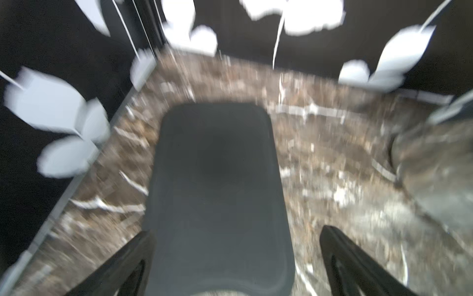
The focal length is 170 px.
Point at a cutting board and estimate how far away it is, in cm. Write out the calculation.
Location: (217, 166)
Edges: (146, 198), (283, 198)
Apparent size = 283 − 146 = 137 px
Real size ≈ 20.7 cm
Distance from the camera = focal length × real size ÷ apparent size = 170 × 20.7 ÷ 137 = 25.7 cm
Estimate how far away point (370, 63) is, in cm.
35.0
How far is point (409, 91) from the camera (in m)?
0.369
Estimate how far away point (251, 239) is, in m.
0.230
